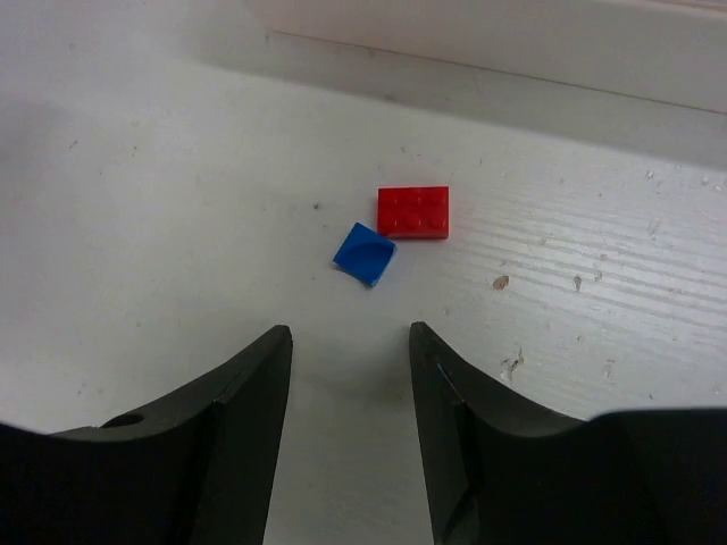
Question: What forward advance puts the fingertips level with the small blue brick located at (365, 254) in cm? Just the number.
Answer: 2.2

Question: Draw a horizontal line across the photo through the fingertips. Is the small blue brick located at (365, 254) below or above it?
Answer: above

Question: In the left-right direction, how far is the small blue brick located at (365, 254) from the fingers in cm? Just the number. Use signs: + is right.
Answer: 0.5

